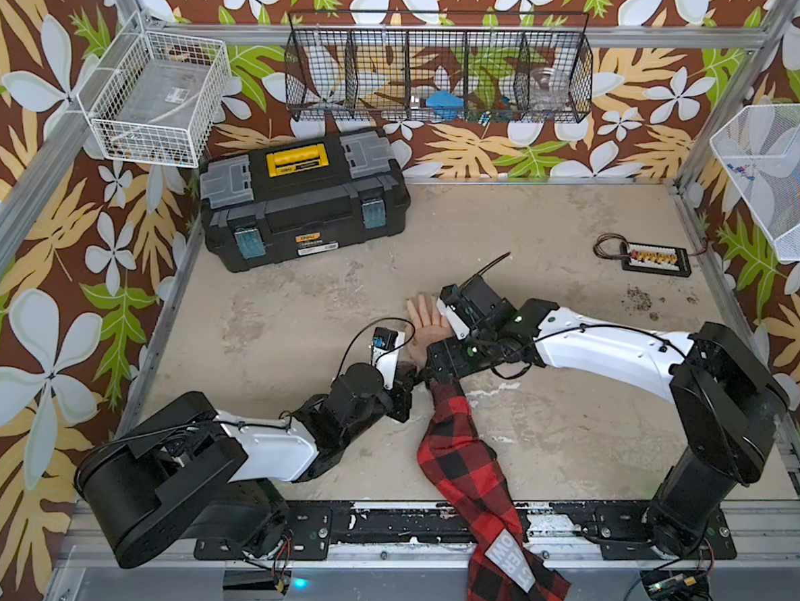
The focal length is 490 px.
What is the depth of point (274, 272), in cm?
106.7
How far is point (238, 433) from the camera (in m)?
0.508
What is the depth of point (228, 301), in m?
1.025
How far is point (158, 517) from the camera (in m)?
0.422
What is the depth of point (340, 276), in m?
1.057
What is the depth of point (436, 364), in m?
0.786
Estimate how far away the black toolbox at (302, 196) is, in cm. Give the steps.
Physical span: about 24.3 cm
Endpoints: (291, 140), (314, 252)
Span in pixels = sqrt((314 - 291)^2 + (252 - 140)^2) = 114 px
Depth = focal length * physical span / span in pixels = 490 * 24.3 / 114 = 104.4 cm
